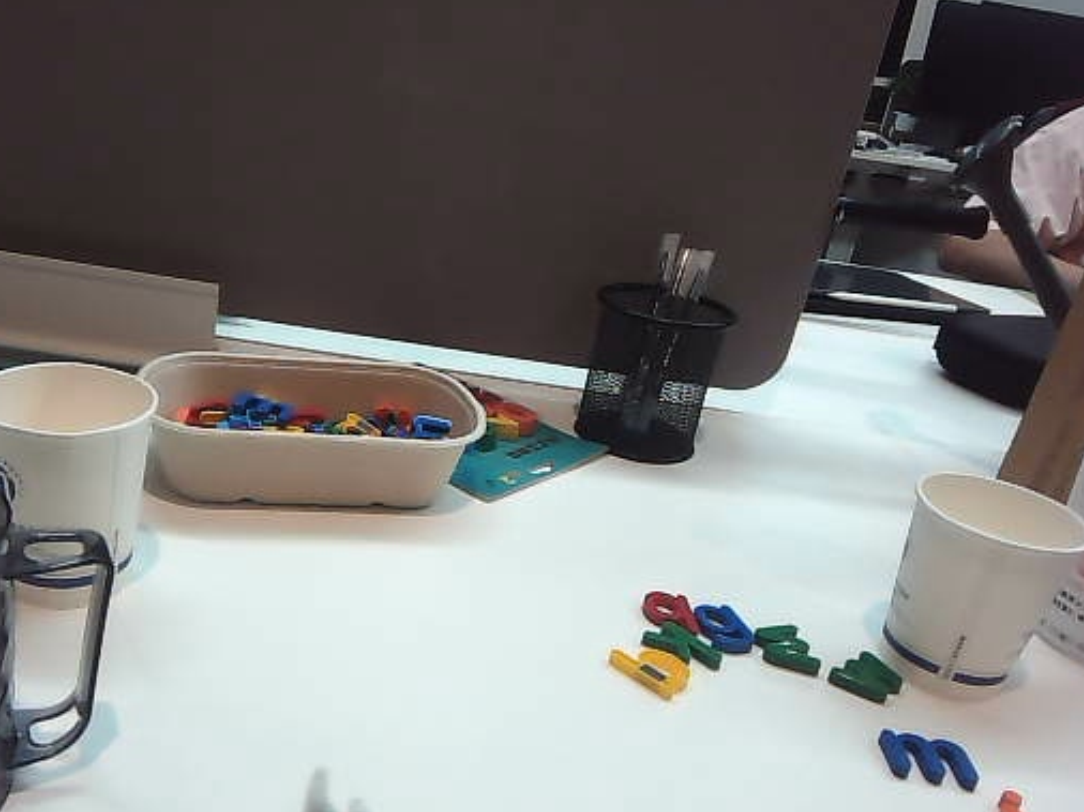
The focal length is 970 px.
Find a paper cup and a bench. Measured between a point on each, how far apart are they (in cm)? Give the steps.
Paper cup: pixel (986, 577), depth ≈ 41.3 cm
Bench: pixel (375, 667), depth ≈ 40.3 cm
Offset in the image plane ≈ 26.0 cm
Depth offset = 41.3 − 40.3 = 1.0 cm
Distance = √(offset in the image plane² + depth offset²) = √(26.0² + 1.0²) = 26.0 cm
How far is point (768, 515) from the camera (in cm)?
59.9
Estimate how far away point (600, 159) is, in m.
0.67
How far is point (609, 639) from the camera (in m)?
0.45
